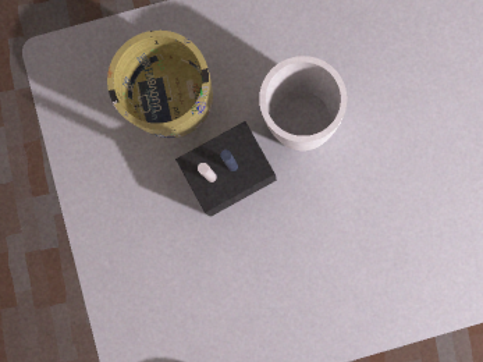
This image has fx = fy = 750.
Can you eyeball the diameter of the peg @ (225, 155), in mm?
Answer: roughly 8 mm
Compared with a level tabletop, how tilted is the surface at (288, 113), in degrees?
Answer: roughly 0°
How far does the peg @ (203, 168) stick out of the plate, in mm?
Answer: roughly 51 mm
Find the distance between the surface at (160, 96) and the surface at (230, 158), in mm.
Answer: roughly 129 mm
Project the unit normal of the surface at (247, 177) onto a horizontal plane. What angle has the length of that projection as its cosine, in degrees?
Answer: roughly 90°
